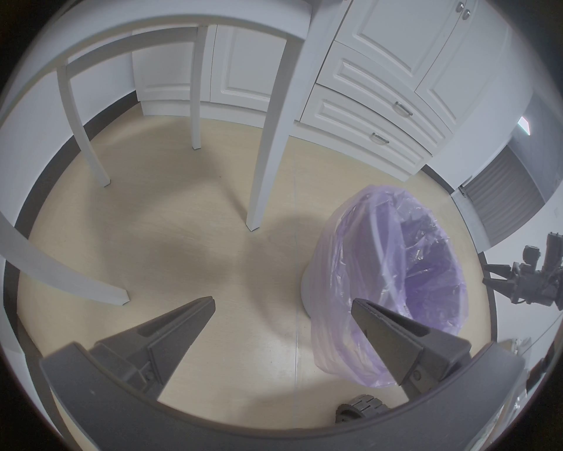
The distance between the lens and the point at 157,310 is 21.9 cm.
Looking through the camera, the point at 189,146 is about 45.9 cm away.
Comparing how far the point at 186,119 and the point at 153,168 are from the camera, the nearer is the point at 153,168.
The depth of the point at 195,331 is 6.9 cm.
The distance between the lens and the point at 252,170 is 47.4 cm.
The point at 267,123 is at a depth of 16.3 cm.
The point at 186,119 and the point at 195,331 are 83.0 cm apart.
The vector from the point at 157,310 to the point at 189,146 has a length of 51.9 cm.
